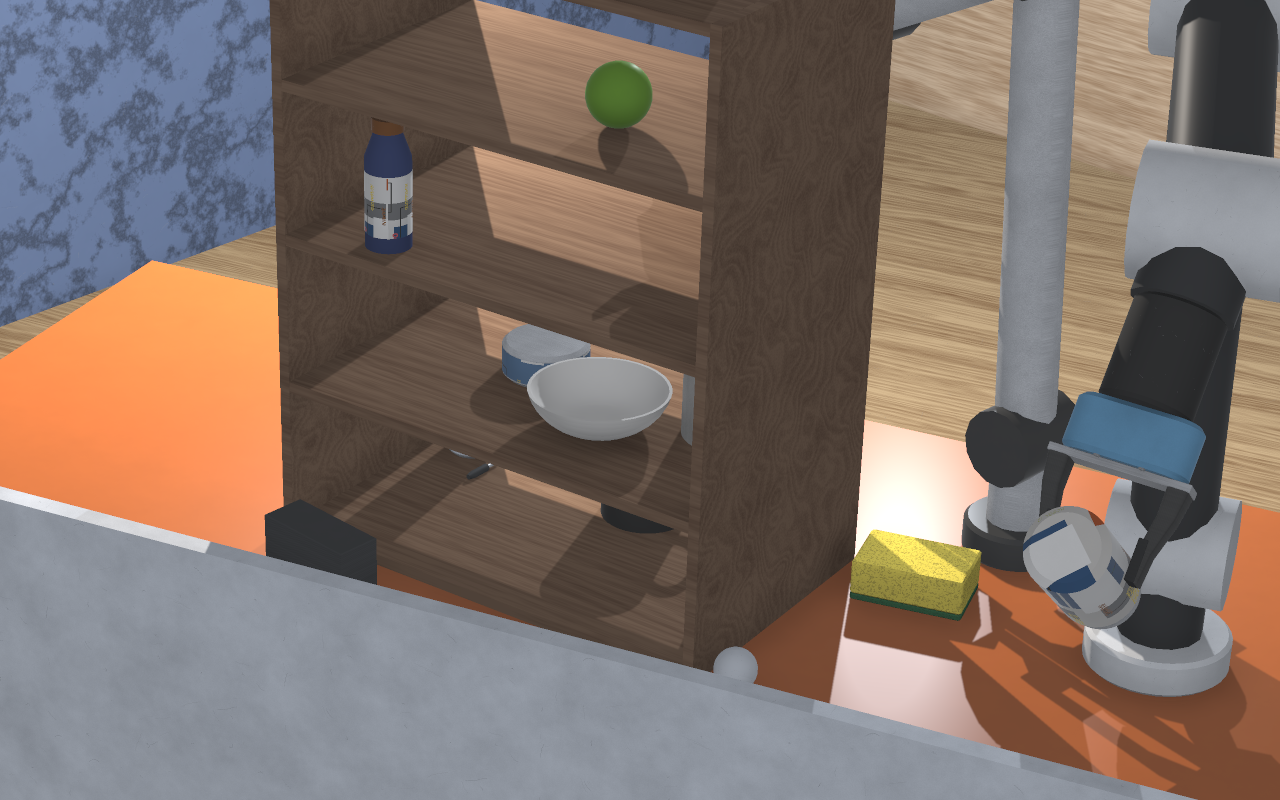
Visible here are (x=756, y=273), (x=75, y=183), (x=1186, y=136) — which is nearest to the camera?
(x=1186, y=136)

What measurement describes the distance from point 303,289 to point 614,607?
0.420m

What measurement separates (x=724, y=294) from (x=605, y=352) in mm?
403

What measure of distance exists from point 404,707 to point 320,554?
0.280 meters

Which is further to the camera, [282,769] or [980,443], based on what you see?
[980,443]

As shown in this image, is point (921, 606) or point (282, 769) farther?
point (921, 606)

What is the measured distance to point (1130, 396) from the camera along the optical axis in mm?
2034

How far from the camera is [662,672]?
2334mm

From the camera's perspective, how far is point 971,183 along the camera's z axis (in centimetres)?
599.1

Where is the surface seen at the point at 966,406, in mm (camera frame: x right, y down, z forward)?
(572, 11, 5063)

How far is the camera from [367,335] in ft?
9.311

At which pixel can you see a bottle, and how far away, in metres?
[388,190], 2.623 metres

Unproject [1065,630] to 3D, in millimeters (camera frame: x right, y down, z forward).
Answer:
(398, 215, 2704)

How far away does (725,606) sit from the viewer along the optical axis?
2.609 metres

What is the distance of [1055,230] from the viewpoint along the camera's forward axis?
267.3cm

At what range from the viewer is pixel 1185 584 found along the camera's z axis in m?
2.563

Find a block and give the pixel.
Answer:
[320, 542]

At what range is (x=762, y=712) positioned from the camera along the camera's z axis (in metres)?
2.306

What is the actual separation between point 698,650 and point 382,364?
446 millimetres
